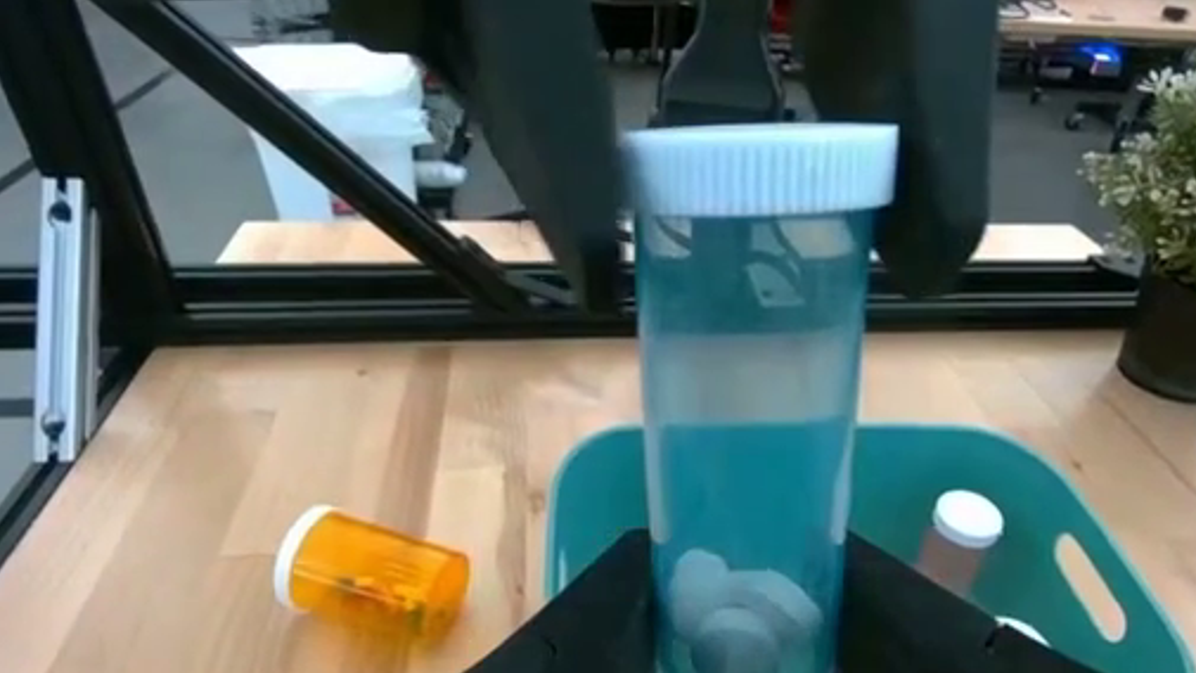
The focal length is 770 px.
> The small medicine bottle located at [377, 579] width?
around 4.1 cm
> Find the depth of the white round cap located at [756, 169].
around 6.3 cm
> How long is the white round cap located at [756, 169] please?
around 2.3 cm
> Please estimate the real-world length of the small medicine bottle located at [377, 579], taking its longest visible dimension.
around 7.6 cm
